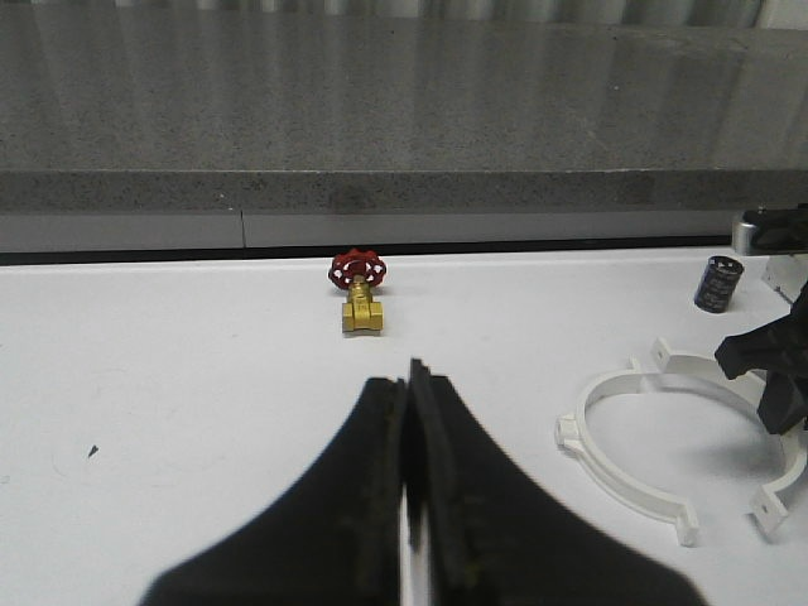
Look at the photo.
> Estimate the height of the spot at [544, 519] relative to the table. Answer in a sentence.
It's 27.8 centimeters up.
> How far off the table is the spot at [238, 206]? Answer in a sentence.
It's 6.0 centimeters up.
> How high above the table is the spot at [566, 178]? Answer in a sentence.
It's 8.5 centimeters up.
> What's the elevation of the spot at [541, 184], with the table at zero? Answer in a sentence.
Its height is 7.9 centimeters.
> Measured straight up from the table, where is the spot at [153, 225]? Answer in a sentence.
It's 3.8 centimeters up.
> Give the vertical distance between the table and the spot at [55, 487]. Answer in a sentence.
It's 0.0 centimeters up.
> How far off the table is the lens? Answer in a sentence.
It's 34.1 centimeters up.
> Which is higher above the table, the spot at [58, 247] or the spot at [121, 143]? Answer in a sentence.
It's the spot at [121, 143].
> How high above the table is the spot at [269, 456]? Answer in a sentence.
It's 0.0 centimeters up.
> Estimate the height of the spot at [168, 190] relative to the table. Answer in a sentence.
It's 7.8 centimeters up.
